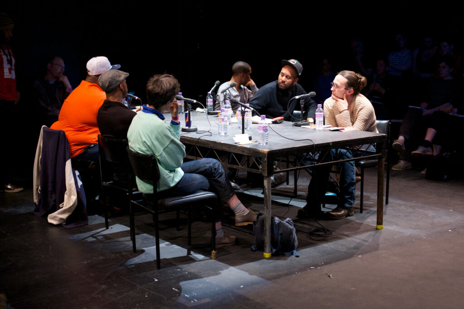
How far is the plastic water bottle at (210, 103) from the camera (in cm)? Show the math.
Opposite edges: (209, 92), (209, 112)
Actual span parallel to the image plane ≈ 21.8 cm
Span in the image = 112 − 92 = 20 px
Focal length ≈ 490 px
Depth = focal length × actual span ÷ span in the image = 490 × 21.8 ÷ 20 = 534.1 cm
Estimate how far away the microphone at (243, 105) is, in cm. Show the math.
Opposite edges: (230, 101), (260, 115)
Actual span parallel to the image plane ≈ 24.5 cm
Span in the image = √((260 − 230)² + (115 − 101)²) = 33 px
Depth = focal length × actual span ÷ span in the image = 490 × 24.5 ÷ 33 = 363.8 cm
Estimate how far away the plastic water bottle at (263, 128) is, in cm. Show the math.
Opposite edges: (263, 114), (263, 145)
Actual span parallel to the image plane ≈ 21.1 cm
Span in the image = 145 − 114 = 31 px
Depth = focal length × actual span ÷ span in the image = 490 × 21.1 ÷ 31 = 333.5 cm
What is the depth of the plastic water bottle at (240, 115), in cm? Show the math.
Opposite edges: (240, 106), (238, 128)
Actual span parallel to the image plane ≈ 19.8 cm
Span in the image = √((240 − 238)² + (128 − 106)²) = 22 px
Depth = focal length × actual span ÷ span in the image = 490 × 19.8 ÷ 22 = 441.0 cm
